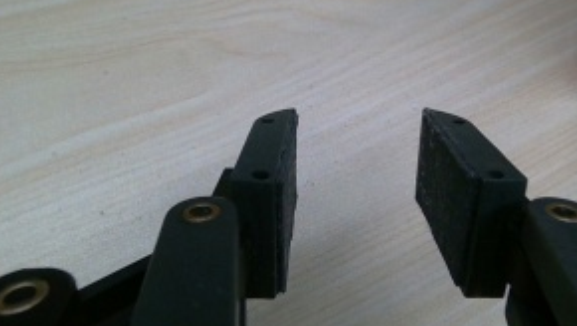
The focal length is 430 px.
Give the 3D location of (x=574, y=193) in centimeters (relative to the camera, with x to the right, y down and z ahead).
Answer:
(9.8, 1.1, 13.9)

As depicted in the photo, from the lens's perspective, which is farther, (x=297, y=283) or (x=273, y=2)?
(x=273, y=2)

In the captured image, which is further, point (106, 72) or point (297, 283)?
point (106, 72)

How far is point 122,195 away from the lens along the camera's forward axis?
0.14 m

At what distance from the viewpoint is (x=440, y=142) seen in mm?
92

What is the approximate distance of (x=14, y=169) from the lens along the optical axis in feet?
0.45

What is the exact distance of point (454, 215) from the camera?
0.09m

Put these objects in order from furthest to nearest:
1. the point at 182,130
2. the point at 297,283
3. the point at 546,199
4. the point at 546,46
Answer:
1. the point at 546,46
2. the point at 182,130
3. the point at 297,283
4. the point at 546,199

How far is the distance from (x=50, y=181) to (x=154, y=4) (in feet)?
0.25

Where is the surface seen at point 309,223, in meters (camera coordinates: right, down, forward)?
(0.007, 0.018, 0.132)

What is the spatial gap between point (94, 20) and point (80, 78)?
2.7 centimetres

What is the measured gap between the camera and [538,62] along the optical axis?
16.5cm

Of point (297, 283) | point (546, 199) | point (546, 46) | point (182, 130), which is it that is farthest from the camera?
point (546, 46)

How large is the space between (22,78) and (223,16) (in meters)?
0.07

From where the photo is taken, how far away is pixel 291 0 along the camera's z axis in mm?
173

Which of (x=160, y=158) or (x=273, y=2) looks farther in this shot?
(x=273, y=2)

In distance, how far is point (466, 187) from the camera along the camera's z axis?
0.08 m

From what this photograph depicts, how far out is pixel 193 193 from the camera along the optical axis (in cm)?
13.6

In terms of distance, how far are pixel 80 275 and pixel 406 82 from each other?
0.12 m

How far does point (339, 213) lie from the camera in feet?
0.44

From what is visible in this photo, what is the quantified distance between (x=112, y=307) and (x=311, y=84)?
105 mm

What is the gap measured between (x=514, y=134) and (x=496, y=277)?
0.284 ft

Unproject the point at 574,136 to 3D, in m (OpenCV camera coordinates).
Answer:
(0.106, -0.010, 0.150)
